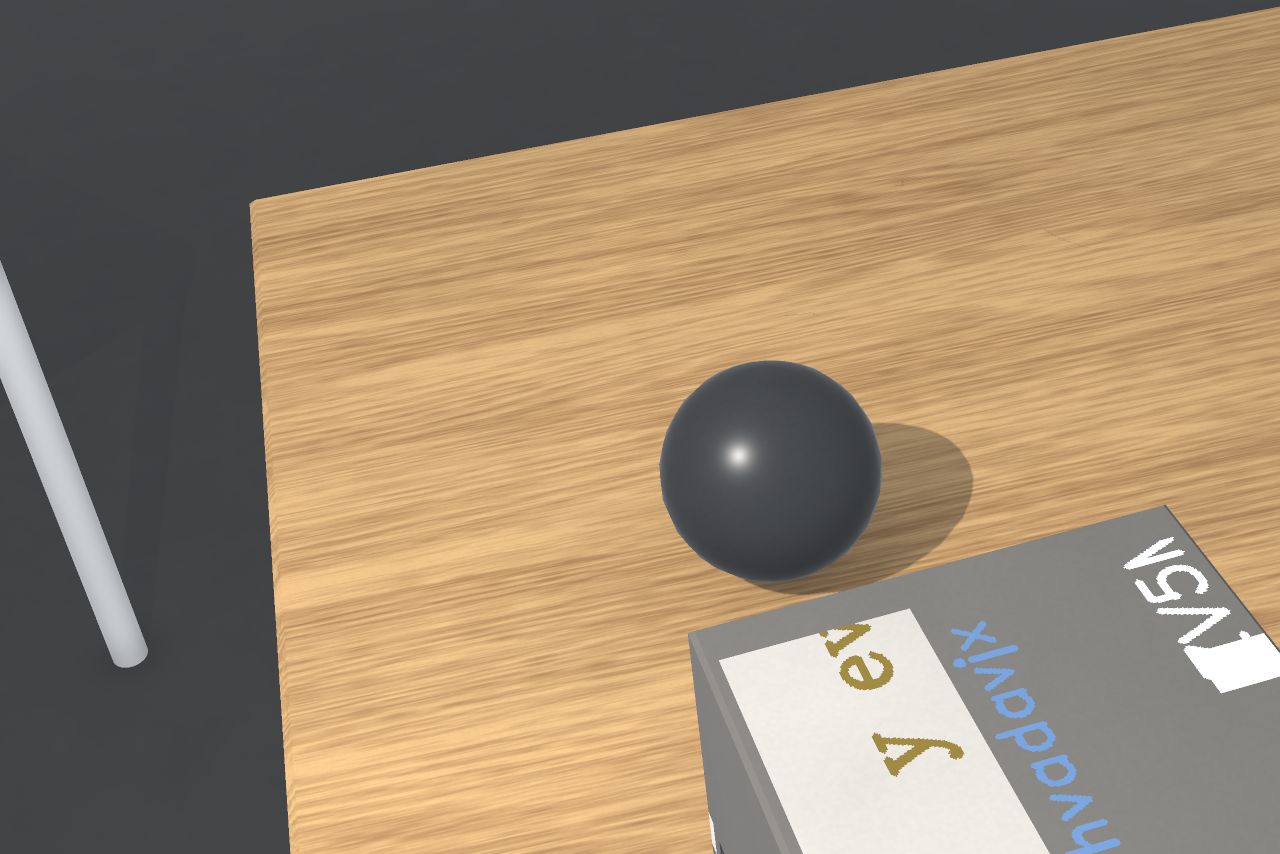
1. Depth difference? the ball at column 770, row 471 vs. the spot at pixel column 1138, row 649.
a: 9.7 cm
b: 16.4 cm
a
2. Depth difference? the spot at pixel column 771, row 452 vs. the spot at pixel column 840, row 691.
a: 4.6 cm
b: 9.7 cm
b
3. Depth difference? the spot at pixel column 140, row 309 vs. the spot at pixel column 801, row 373.
a: 264.6 cm
b: 463.4 cm
c: 86.3 cm
d: 151.1 cm
d
